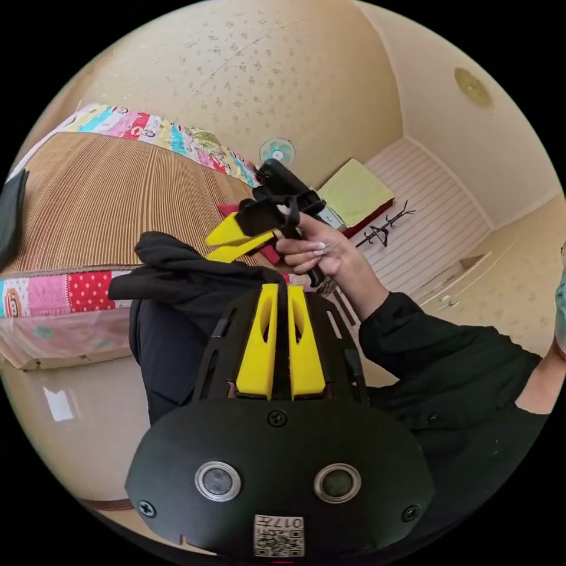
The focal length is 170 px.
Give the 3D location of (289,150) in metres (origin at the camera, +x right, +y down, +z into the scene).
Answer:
(0.040, -1.613, 1.551)

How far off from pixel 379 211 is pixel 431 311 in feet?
6.200

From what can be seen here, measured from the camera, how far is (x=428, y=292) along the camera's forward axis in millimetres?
2053

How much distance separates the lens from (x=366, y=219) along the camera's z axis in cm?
247.5

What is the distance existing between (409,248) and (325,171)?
1963 mm

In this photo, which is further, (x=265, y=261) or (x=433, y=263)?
(x=433, y=263)

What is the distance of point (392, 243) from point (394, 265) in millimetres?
382

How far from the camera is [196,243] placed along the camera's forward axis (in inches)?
20.78

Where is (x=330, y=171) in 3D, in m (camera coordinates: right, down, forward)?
(0.803, -2.103, 2.503)

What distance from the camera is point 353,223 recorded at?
251.1 cm

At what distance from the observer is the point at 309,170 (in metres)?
2.343

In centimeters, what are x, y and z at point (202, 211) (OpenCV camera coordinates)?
(-37.4, -34.4, 65.1)

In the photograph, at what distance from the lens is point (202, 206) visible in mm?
677

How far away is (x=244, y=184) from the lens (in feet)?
4.034

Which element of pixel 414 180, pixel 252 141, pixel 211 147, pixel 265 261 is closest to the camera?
pixel 265 261

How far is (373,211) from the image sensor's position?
2.308 meters

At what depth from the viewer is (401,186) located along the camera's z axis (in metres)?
2.194

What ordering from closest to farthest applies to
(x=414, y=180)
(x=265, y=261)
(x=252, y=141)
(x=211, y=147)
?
(x=265, y=261), (x=211, y=147), (x=252, y=141), (x=414, y=180)

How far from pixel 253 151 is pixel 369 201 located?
6.285ft

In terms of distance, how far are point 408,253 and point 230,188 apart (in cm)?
277.7

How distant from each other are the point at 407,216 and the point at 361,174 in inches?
41.08

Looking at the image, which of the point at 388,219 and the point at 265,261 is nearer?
the point at 265,261

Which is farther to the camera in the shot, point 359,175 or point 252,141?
point 359,175
